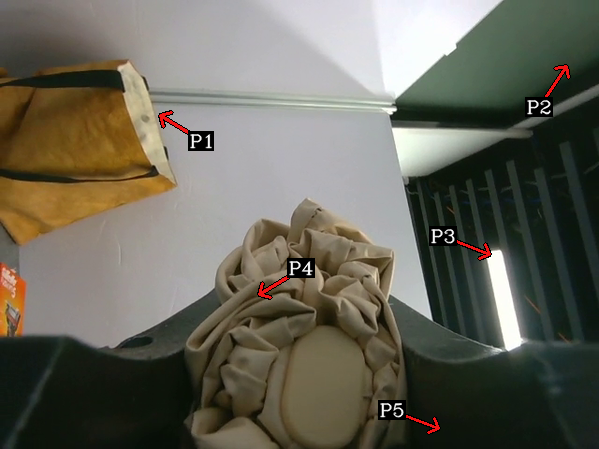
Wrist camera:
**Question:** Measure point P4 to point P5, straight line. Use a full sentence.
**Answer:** As the crow flies, point P4 to point P5 is 4.9 cm.

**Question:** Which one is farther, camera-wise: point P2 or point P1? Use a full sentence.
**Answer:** Given point P2 and point P1, the farther one from the lens is point P2.

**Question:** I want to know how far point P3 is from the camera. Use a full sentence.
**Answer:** Looking through the camera, point P3 is about 213.5 cm away.

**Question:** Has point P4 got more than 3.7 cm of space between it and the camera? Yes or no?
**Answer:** Yes.

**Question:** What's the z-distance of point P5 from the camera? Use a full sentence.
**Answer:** In camera coordinates, point P5 has a depth of 6.0 cm.

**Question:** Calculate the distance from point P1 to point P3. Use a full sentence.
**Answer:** Measured in 3D, the distance from point P1 to point P3 is 195.8 cm.

